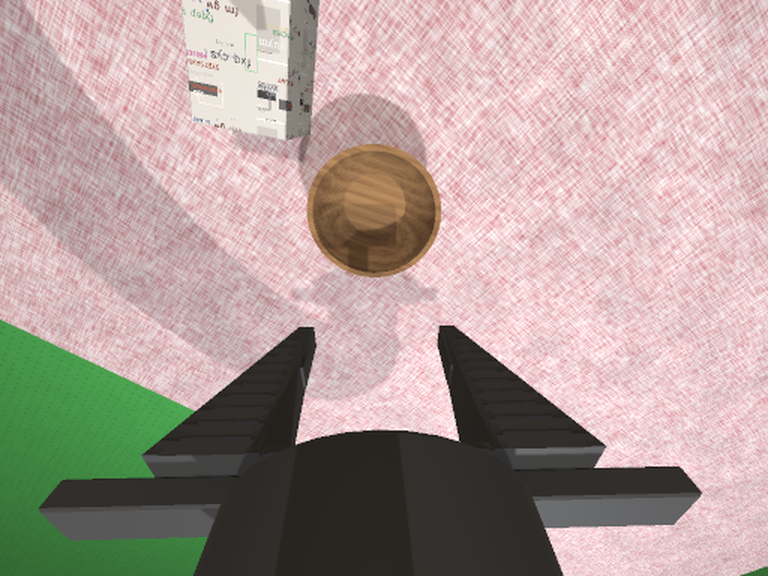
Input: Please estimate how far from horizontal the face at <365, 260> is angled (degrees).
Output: 65
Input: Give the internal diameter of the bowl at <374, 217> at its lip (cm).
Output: 10.3
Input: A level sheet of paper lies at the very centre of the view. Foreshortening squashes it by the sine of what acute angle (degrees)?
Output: 62
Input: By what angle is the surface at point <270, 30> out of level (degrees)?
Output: 0
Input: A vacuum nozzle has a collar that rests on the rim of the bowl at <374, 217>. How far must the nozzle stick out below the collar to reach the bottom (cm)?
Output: 4.1
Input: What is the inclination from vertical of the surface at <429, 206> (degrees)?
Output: 25
